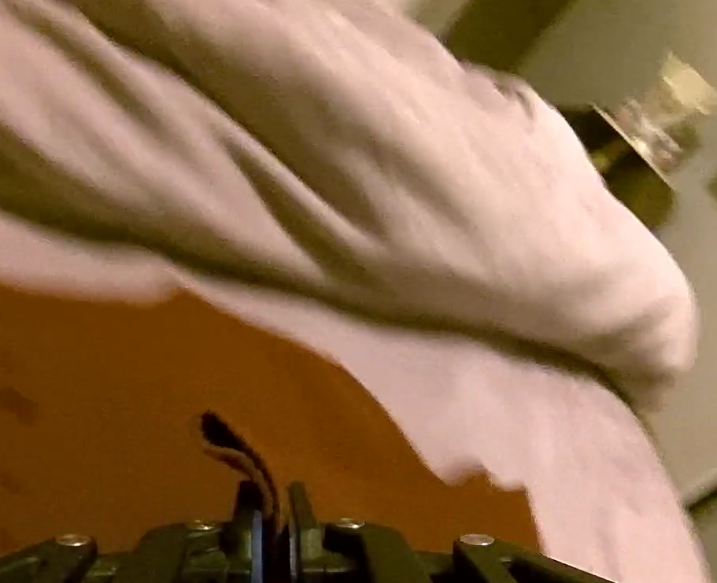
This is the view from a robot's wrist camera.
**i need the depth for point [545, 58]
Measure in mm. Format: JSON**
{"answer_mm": 3122}

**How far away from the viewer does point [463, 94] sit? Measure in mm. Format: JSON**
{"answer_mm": 495}

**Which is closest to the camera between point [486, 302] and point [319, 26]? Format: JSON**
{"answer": "point [319, 26]"}

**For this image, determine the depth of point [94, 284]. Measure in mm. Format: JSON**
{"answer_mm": 328}

